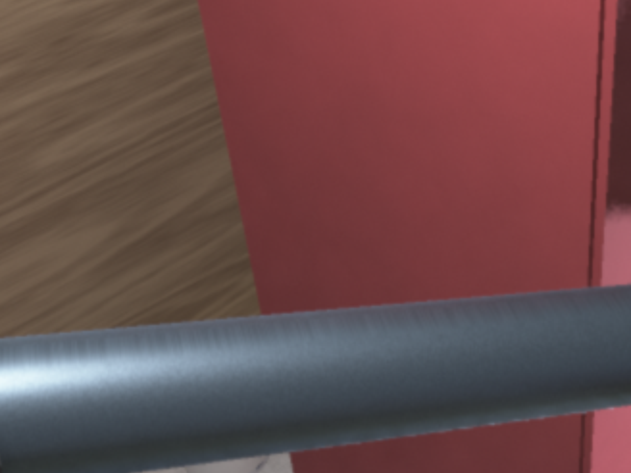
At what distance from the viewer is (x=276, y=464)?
1.04m

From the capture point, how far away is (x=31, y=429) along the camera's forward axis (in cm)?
33.0

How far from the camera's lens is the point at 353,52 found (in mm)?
605

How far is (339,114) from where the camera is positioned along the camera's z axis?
0.65 m

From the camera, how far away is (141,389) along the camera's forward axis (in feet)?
1.11

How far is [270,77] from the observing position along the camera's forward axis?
0.69m
